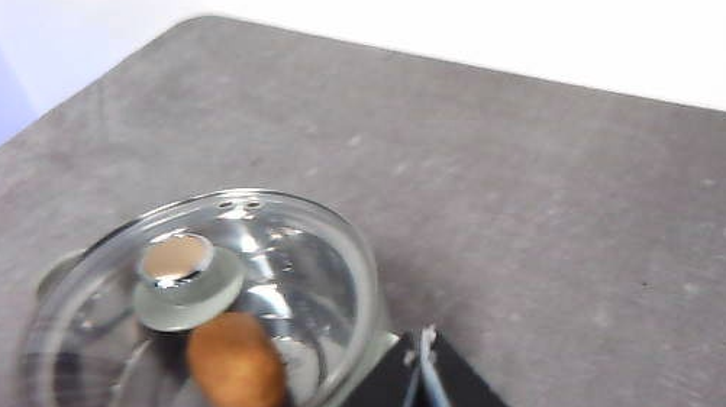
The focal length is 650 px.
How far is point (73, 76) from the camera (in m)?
1.321
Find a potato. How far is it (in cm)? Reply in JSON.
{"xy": [238, 370], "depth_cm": 44.8}
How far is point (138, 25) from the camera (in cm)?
114.4
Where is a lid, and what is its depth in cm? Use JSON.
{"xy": [147, 380], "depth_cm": 50.7}
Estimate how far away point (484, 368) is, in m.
0.551
